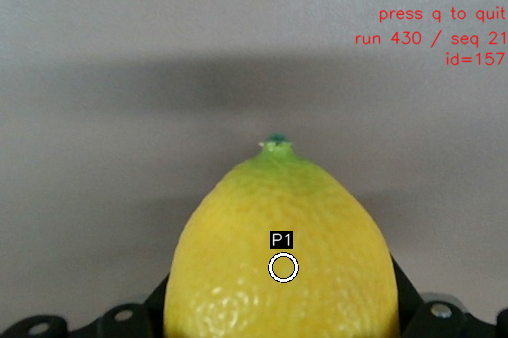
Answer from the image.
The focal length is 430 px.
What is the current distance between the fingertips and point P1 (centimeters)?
7.6cm
